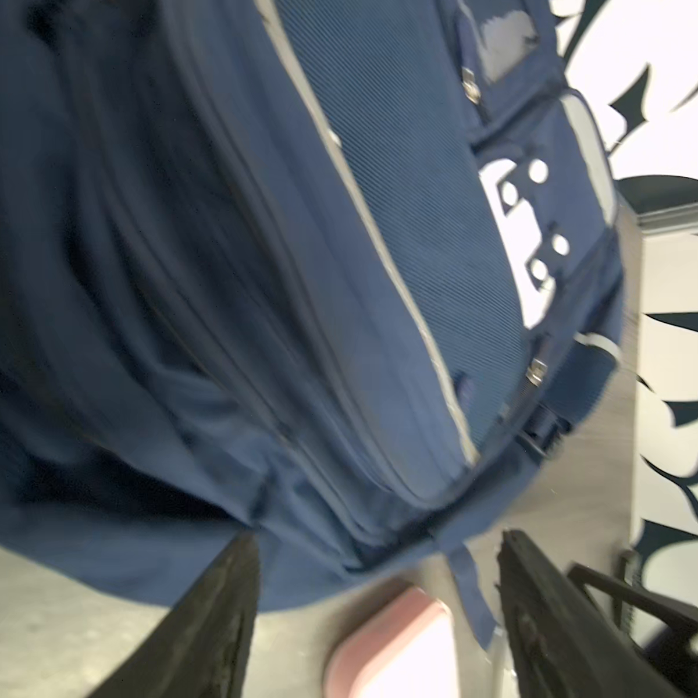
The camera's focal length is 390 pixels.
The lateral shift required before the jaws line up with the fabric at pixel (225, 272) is 5.0 cm left.
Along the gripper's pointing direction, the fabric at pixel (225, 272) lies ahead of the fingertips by 6.7 cm.
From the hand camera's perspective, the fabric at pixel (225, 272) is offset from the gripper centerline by 4.6 cm up.
